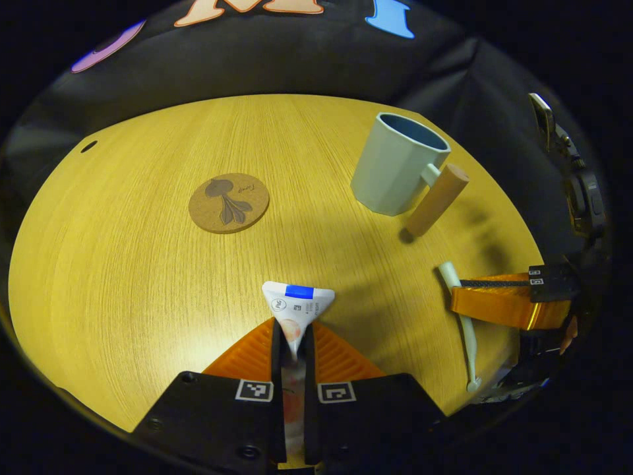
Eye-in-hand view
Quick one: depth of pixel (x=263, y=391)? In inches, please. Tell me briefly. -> From the lens, pixel (x=263, y=391) is about 2.3in away.
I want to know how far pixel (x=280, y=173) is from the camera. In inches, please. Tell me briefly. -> The distance from the camera to pixel (x=280, y=173) is 9.3in.
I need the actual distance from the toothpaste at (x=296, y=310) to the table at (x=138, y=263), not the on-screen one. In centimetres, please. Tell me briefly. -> distance from the toothpaste at (x=296, y=310) to the table at (x=138, y=263) is roughly 15.4cm
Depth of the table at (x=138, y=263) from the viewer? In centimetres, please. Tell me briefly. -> The table at (x=138, y=263) lies at roughly 14.2cm from the camera.
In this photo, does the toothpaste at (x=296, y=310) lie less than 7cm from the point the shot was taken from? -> Nope
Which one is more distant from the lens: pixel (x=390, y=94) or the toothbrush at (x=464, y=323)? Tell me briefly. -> From the camera's viewpoint, the farther of pixel (x=390, y=94) and the toothbrush at (x=464, y=323) is pixel (x=390, y=94).
